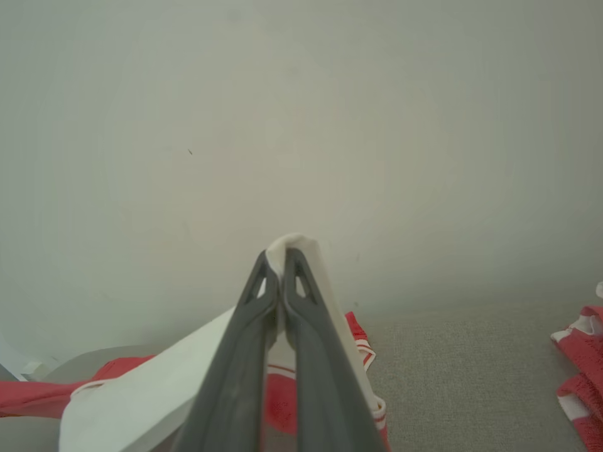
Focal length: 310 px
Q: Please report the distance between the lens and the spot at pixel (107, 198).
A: about 50 centimetres
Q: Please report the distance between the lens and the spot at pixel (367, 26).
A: about 32 centimetres
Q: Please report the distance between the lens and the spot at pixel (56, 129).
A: about 45 centimetres
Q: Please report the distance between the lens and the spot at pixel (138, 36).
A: about 36 centimetres
